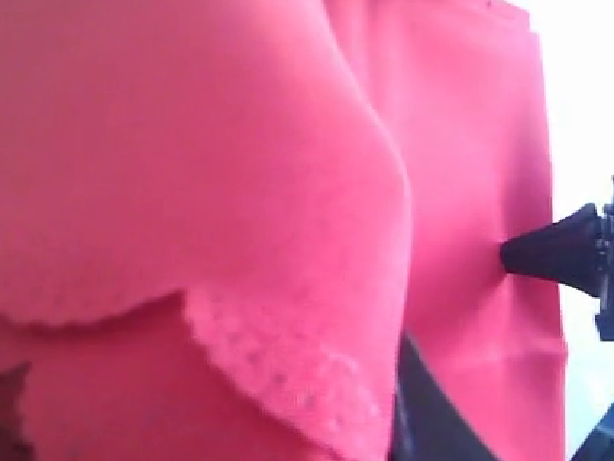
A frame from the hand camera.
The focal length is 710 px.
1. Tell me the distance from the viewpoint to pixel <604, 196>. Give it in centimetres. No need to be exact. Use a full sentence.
Pixel <604, 196> lies at roughly 67 cm from the camera.
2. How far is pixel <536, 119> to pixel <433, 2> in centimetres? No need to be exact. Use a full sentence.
The segment joining pixel <536, 119> and pixel <433, 2> has a length of 14 cm.
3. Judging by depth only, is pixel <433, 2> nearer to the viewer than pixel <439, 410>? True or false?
false
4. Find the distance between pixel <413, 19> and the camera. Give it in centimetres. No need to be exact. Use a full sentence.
In camera coordinates, pixel <413, 19> has a depth of 46 cm.
